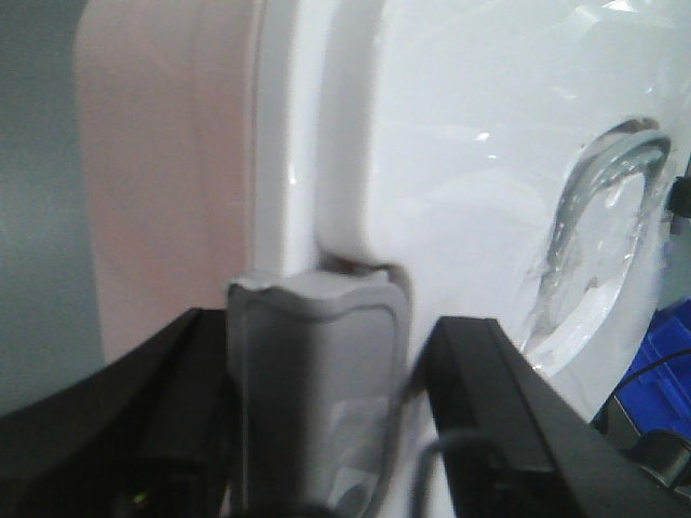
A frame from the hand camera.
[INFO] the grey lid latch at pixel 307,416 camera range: 9.3 centimeters
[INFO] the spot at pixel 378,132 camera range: 9.0 centimeters
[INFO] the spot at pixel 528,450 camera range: 7.3 centimeters
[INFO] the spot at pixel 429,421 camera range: 12.1 centimeters
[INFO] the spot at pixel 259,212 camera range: 9.4 centimeters
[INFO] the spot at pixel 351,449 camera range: 10.3 centimeters
